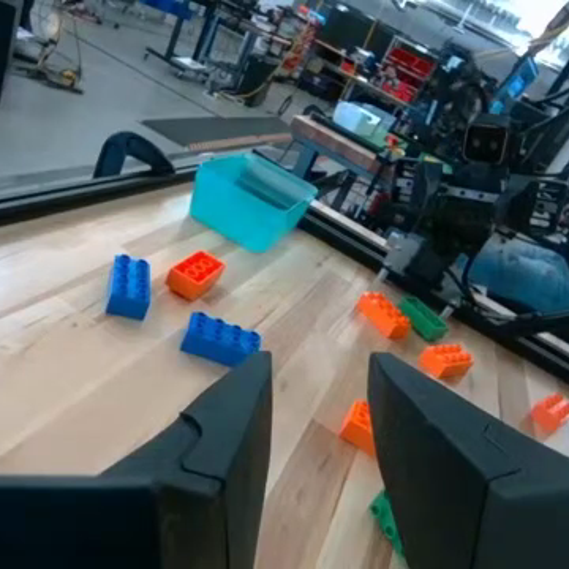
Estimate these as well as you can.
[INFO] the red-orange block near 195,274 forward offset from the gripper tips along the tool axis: 36 cm
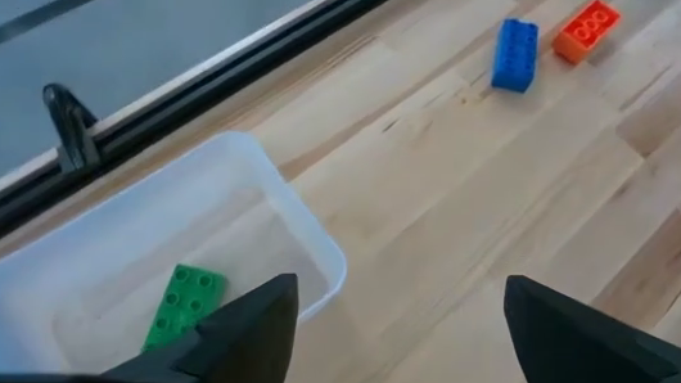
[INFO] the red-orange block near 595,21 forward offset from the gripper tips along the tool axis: 33 cm
